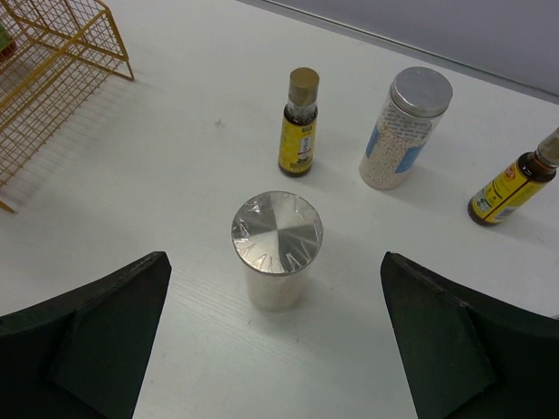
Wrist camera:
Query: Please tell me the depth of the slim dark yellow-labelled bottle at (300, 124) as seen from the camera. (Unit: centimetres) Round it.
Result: 38 cm.
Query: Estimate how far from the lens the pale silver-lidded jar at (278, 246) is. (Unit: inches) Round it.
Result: 10 in.
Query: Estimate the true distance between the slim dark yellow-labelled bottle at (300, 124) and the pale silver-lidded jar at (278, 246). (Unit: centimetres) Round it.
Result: 16 cm.
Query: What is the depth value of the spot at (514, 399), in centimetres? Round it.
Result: 7 cm.
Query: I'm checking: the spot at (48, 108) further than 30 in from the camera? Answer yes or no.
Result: No.
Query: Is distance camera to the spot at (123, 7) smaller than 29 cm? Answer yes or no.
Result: No.
